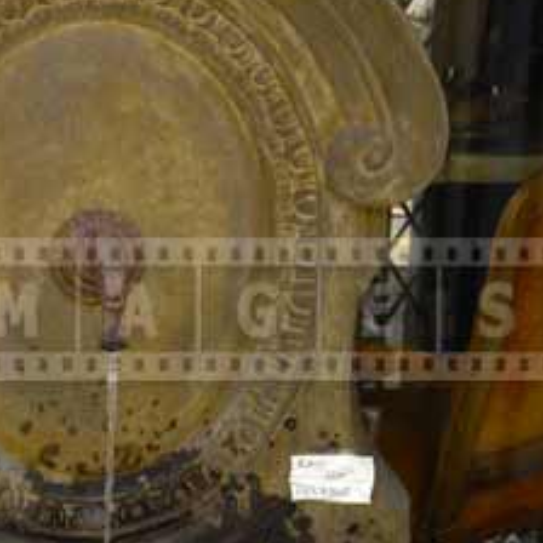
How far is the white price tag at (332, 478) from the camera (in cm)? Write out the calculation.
Edges: (288, 478), (375, 478)
True span ~ 13.3 cm
Span in the image = 375 - 288 = 87 px
Focal length ~ 1490 px
Depth = focal length * true span / span in the image = 1490 * 13.3 / 87 = 227.8 cm
